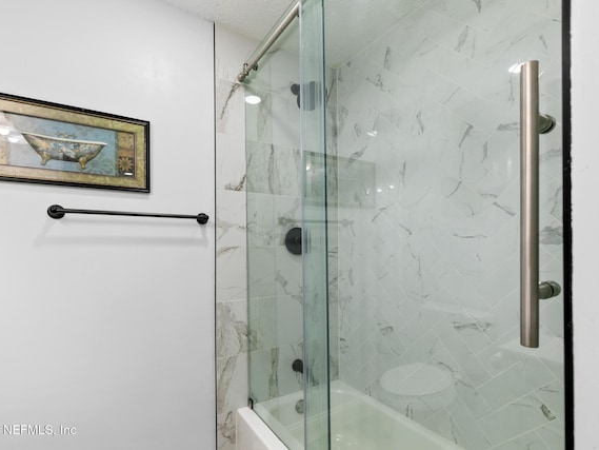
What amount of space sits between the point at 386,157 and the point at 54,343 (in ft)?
4.30

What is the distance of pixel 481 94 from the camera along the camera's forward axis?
90 centimetres

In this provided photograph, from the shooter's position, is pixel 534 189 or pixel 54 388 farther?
pixel 54 388

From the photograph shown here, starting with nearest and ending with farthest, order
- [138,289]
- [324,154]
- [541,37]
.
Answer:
[541,37] < [324,154] < [138,289]

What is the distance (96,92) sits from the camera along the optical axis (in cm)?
116

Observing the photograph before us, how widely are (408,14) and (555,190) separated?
0.79 meters

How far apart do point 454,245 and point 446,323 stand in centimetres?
26

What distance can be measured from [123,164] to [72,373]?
29.9 inches

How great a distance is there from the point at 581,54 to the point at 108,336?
4.79ft

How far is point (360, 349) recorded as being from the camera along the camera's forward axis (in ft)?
4.12

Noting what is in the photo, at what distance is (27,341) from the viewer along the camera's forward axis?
1.02 m

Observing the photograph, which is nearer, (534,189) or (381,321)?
(534,189)

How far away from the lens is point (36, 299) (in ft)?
3.39

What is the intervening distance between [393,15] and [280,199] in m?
0.75

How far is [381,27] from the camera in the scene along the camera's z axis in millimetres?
1066

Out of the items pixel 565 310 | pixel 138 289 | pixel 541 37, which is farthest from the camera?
pixel 138 289

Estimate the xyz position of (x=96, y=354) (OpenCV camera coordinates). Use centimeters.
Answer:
(-73, 47, 113)

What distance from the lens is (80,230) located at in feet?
3.67

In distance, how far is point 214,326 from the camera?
1.37m

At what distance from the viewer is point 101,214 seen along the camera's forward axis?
1.14 m

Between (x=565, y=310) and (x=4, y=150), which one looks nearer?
(x=565, y=310)

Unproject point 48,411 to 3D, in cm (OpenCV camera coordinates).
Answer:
(-84, 62, 104)

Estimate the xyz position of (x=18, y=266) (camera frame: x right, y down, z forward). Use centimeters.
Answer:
(-91, 13, 101)
